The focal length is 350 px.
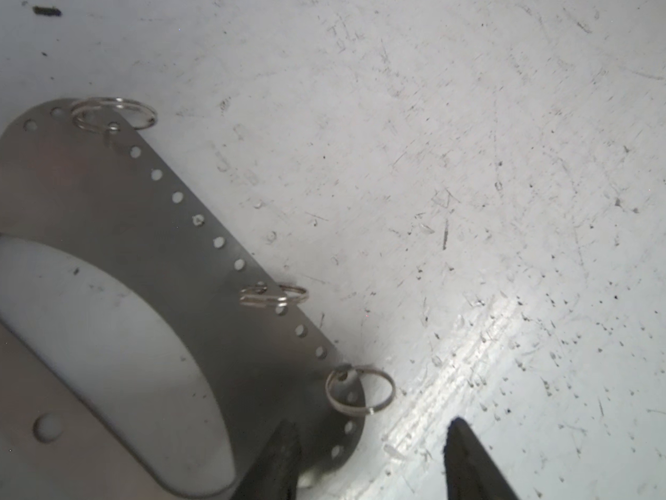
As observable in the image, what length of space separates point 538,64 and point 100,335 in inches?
7.86

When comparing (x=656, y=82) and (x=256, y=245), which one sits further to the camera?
(x=656, y=82)

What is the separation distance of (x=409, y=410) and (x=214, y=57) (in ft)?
0.467

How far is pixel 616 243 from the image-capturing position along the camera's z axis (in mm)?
147

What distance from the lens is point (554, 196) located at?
14.5cm

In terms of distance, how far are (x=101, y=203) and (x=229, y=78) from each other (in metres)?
0.060

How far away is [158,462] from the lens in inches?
4.85

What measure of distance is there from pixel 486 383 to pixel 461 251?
4.9 centimetres

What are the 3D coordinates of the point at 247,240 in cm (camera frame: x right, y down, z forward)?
(-3.0, -0.4, 13.1)

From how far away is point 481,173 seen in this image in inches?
5.62

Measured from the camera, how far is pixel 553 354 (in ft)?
0.458

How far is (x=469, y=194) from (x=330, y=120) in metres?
0.063

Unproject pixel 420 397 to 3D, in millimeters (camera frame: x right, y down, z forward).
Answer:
(33, 51, 133)

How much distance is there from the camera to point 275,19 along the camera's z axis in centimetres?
13.9

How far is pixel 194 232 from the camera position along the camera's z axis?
0.129 metres

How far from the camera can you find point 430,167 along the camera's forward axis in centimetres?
14.1

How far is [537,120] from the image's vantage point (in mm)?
148

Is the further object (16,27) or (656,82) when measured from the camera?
(656,82)

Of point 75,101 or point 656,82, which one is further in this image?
point 656,82

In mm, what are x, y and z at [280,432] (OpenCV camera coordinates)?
(-12, 41, 91)

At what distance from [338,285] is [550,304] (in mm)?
90
